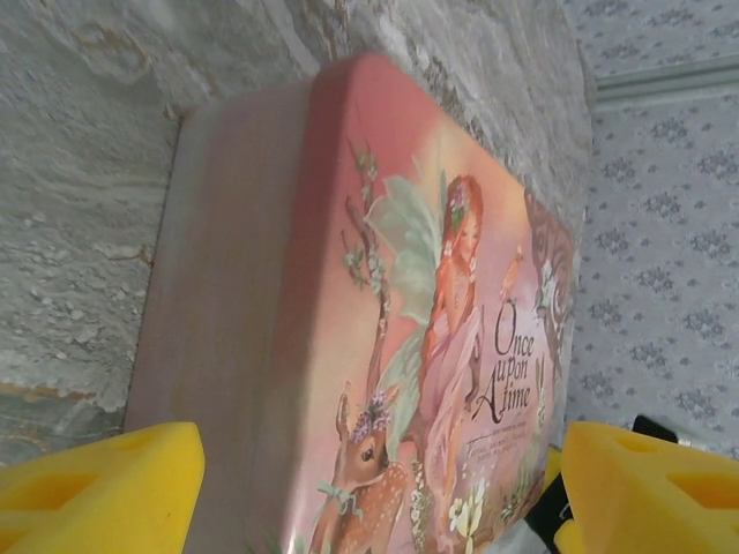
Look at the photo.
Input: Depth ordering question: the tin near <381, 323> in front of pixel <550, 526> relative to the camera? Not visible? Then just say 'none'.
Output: Yes
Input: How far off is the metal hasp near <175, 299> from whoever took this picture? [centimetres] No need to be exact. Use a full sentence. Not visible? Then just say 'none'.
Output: none
